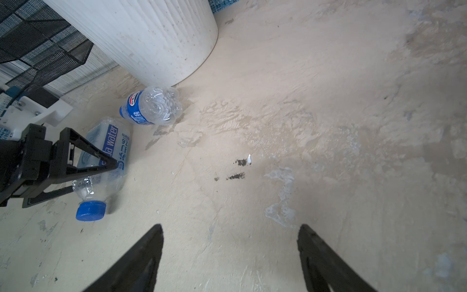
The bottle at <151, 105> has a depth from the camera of 24.7cm.
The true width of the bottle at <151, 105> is 5.8cm.
